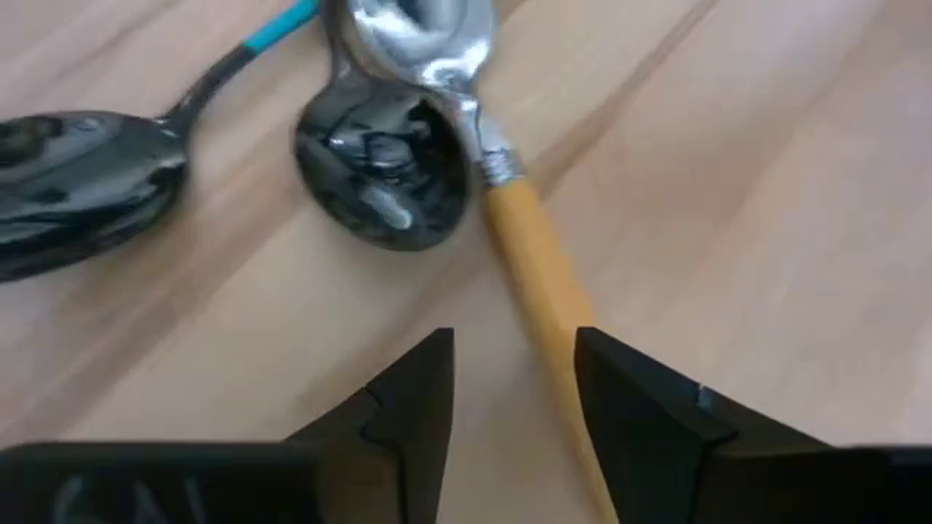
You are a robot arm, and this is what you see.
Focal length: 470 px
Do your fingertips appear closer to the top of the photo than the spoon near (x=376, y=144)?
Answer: no
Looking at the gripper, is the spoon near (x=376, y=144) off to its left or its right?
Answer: left
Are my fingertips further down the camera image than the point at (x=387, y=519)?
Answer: no
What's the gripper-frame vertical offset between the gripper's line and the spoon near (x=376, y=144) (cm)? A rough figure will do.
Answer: 4 up
